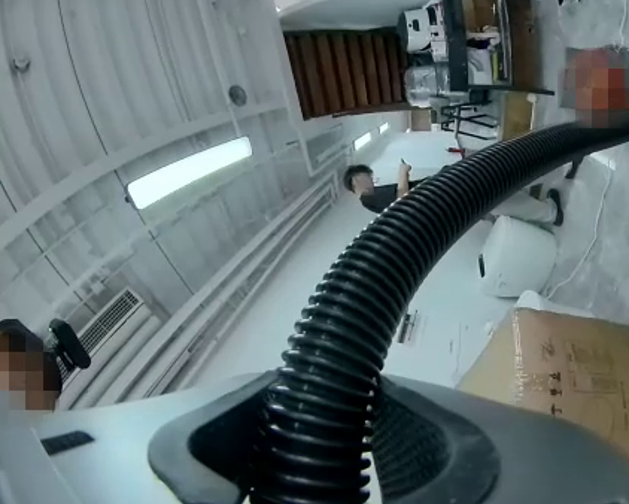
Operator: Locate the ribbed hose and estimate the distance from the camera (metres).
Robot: (328, 386), 0.08 m
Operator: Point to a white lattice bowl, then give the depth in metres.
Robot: No white lattice bowl in view, so I can't say.
